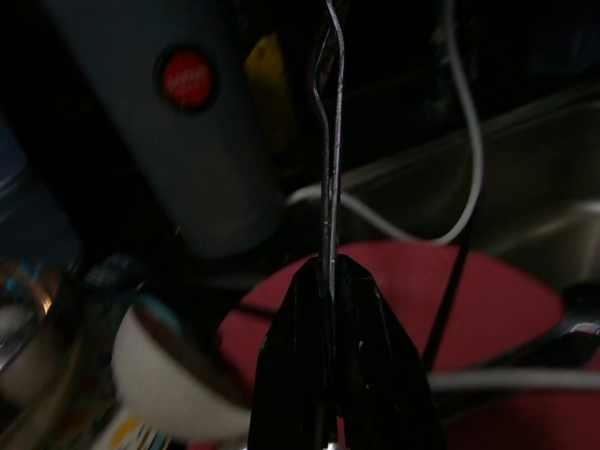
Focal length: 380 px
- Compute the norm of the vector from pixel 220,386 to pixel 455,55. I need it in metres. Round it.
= 0.44
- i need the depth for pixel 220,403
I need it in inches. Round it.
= 6
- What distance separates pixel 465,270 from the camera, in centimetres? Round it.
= 25
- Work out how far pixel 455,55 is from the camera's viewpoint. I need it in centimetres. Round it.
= 43
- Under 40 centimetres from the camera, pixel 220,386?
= yes
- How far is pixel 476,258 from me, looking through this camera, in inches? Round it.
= 10
